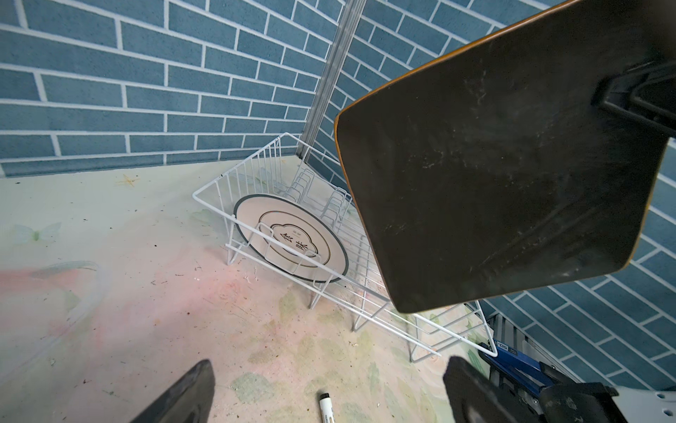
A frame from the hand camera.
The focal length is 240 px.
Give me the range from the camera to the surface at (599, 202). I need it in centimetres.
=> 14.5
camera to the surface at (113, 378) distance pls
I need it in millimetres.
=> 238
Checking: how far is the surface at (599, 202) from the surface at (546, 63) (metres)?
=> 0.089
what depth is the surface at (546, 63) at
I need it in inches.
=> 4.5
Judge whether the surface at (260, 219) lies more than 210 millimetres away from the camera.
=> Yes.
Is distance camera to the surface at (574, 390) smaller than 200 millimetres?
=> No.
